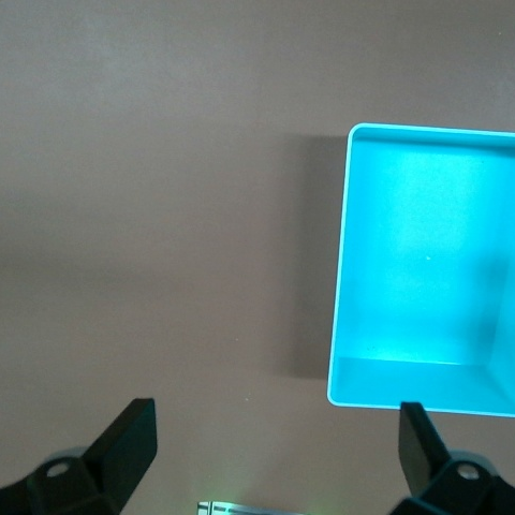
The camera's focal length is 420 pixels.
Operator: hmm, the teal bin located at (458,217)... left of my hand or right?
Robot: right
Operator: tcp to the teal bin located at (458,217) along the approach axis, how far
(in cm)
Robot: 37.3
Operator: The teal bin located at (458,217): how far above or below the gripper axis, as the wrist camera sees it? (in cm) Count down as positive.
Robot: -7.0
